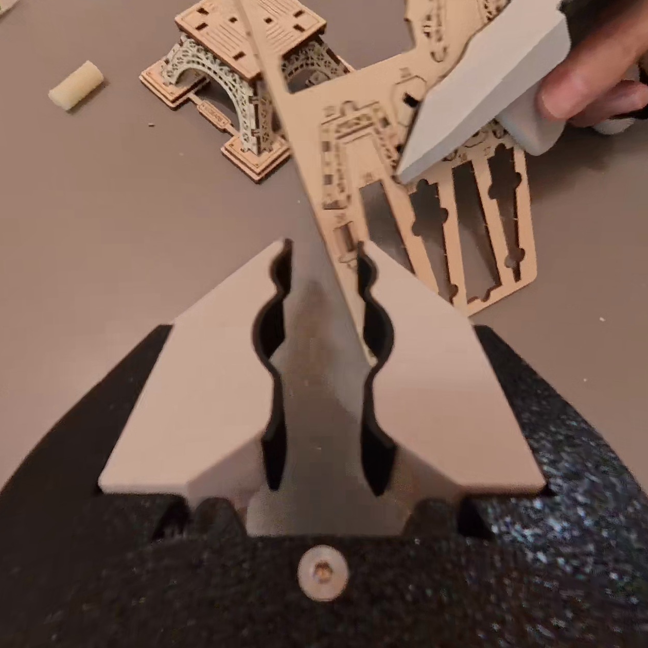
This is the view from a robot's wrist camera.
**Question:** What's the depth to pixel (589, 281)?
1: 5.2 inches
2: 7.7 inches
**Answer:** 2

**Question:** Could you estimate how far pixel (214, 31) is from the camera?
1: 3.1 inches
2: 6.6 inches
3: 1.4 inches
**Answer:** 2

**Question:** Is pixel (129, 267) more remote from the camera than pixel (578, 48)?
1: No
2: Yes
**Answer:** 2

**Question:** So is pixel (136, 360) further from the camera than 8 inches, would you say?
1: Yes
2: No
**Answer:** 2

